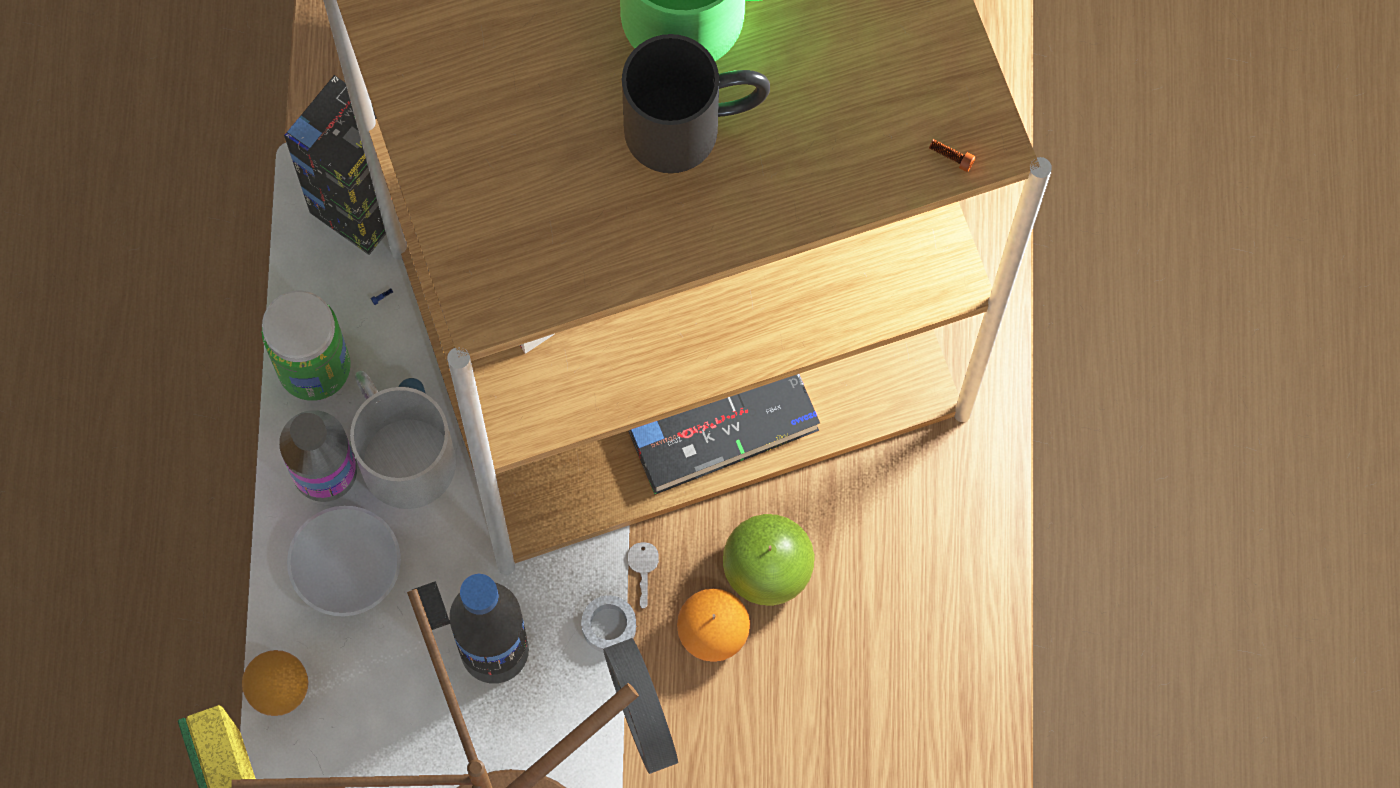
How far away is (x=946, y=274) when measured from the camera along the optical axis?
2513 mm

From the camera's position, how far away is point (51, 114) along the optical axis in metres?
3.813

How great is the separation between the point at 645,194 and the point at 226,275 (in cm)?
164.0

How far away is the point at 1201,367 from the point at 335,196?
135.3 centimetres

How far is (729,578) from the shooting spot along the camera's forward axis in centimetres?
273.0

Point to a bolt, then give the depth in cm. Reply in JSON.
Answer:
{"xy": [953, 155], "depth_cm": 220.4}

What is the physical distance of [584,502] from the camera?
277.6 cm

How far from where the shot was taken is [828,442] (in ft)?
9.162

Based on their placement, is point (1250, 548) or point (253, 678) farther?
point (1250, 548)

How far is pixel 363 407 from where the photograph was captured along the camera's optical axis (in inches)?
106.88

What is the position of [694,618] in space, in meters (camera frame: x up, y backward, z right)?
(-0.193, -2.709, -0.005)

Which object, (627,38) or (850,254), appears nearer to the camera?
(627,38)

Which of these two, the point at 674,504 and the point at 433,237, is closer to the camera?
the point at 433,237

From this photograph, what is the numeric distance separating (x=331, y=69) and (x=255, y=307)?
34.70 inches

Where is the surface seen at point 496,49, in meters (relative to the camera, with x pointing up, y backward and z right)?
(0.245, -2.234, -0.144)

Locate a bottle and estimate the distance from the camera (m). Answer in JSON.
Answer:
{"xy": [318, 455], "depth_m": 2.687}

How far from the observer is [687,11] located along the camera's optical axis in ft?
7.008

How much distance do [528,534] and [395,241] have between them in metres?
0.289

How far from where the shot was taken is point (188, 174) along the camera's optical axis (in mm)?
3792
